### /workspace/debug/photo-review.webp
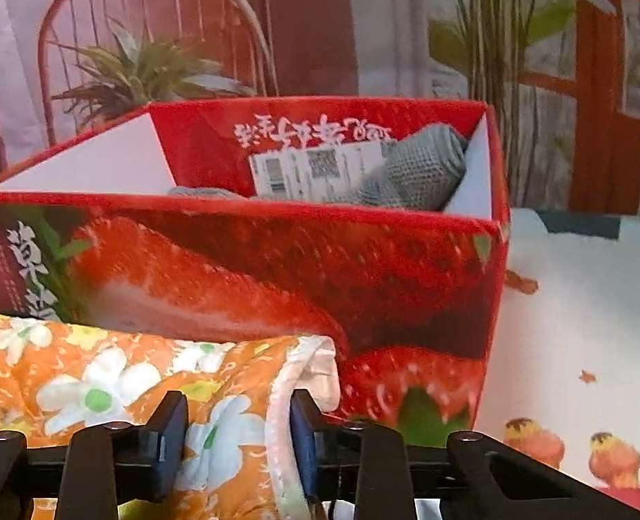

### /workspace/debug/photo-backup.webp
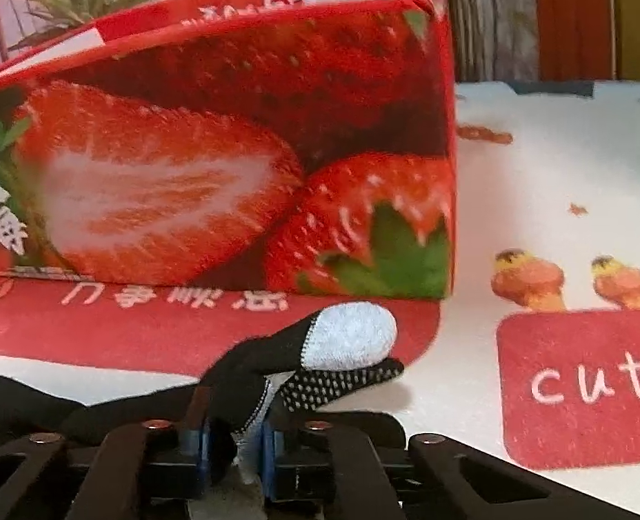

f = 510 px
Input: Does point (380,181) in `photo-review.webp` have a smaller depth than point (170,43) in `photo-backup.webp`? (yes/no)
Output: no
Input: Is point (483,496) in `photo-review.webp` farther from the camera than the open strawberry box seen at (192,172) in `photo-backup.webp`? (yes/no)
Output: no
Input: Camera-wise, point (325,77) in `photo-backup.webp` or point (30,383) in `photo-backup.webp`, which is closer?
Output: point (325,77) in `photo-backup.webp`
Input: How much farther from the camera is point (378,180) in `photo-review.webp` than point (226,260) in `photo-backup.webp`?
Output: 144 millimeters
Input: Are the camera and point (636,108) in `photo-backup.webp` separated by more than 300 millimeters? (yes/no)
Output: yes
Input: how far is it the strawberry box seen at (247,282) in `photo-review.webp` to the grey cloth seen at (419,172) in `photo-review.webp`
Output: 165 millimeters
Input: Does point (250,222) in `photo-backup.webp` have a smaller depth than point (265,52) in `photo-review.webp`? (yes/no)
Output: yes
